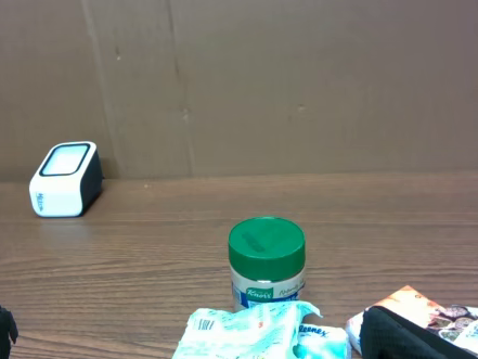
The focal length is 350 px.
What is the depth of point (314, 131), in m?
0.571
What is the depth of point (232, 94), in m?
0.573
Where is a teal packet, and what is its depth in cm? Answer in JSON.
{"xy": [233, 354], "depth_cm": 25.9}
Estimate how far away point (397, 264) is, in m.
0.372
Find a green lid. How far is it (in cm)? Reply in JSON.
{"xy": [267, 238], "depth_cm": 30.0}
